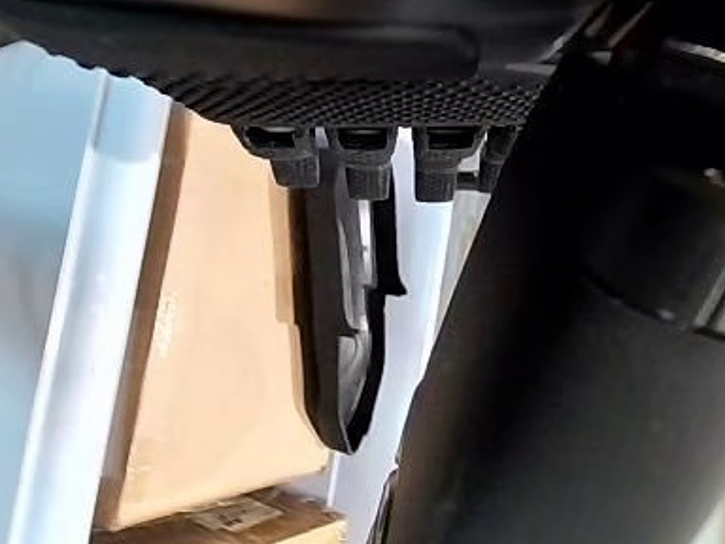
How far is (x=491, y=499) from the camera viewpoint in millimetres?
73

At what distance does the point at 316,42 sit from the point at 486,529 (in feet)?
0.206

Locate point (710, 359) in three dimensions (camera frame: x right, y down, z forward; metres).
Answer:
(0.037, 0.009, 0.058)

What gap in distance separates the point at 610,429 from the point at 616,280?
0.74 inches

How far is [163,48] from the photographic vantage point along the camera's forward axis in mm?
65

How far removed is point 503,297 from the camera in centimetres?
6.7

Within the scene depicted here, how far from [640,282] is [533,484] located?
3.0 cm

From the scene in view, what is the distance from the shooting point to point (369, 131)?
12.5 centimetres

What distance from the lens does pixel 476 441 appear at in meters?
0.073

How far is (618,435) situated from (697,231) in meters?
0.026

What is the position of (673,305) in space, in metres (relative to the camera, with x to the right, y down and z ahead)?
(0.031, 0.003, 0.056)

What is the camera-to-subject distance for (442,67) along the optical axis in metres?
0.061

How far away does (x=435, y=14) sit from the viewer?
0.054m

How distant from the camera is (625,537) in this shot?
0.230 feet

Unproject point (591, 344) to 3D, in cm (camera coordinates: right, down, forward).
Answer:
(2.5, 0.8, 6.2)

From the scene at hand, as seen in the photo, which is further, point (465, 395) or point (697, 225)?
point (465, 395)

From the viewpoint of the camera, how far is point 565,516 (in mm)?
71

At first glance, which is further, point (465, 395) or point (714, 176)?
point (465, 395)

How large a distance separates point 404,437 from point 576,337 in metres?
0.035
